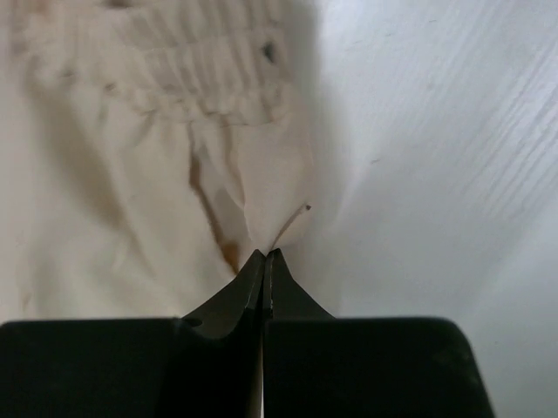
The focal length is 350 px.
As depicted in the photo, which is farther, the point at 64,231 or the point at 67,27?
the point at 64,231

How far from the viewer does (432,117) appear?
0.15 metres

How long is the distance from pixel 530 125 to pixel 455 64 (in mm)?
41

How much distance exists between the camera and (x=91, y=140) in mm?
186

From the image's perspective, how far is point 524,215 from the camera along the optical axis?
0.16 meters

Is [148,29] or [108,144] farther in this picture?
[108,144]

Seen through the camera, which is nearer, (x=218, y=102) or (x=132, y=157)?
(x=218, y=102)

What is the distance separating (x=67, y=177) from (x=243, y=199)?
11.3cm

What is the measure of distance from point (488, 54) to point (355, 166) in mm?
71

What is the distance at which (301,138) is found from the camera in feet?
0.52

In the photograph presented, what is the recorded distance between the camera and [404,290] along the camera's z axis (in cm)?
19.3

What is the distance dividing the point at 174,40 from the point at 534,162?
0.16 metres

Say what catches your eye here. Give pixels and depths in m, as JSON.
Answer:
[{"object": "gathered waistband", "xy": [200, 70], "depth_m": 0.149}]

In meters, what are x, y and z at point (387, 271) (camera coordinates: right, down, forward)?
(0.059, 0.033, 0.192)

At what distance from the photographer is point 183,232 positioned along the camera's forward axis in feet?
0.61

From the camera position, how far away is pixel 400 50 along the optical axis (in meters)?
0.15

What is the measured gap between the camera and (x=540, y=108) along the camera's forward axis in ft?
0.46

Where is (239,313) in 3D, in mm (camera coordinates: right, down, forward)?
(-10, 24, 80)
